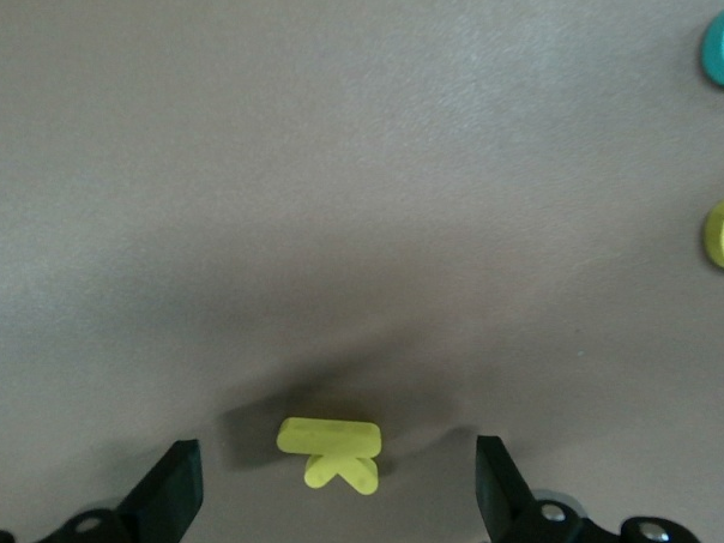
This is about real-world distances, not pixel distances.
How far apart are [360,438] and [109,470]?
0.282 feet

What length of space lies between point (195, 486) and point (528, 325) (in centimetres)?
11.7

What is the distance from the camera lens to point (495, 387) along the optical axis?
152mm

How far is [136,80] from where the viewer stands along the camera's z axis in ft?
0.441

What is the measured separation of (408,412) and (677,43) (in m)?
0.139

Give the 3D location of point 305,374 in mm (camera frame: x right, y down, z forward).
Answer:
(-18, 33, 151)

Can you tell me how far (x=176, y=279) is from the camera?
145 mm

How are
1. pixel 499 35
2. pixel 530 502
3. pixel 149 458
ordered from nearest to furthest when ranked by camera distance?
pixel 530 502 < pixel 499 35 < pixel 149 458

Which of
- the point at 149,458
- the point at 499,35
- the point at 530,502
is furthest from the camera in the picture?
the point at 149,458

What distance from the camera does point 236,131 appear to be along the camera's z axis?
0.450 feet

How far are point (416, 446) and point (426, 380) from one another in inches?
0.94

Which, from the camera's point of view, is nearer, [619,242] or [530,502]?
[530,502]

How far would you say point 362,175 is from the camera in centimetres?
14.0

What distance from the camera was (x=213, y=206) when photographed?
141 millimetres

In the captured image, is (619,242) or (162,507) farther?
(619,242)

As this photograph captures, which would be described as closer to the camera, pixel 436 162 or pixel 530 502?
pixel 530 502

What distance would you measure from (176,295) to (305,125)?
0.216 ft

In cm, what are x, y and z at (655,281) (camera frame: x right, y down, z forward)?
(9.4, 0.3, 14.6)

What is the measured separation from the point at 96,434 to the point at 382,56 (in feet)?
0.495

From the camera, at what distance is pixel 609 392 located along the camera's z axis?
0.501 feet

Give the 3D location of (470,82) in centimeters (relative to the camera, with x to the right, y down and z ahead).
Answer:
(3.2, -5.5, 13.5)

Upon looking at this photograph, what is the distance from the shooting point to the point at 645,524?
0.316ft

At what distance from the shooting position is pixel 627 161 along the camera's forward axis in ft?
0.456
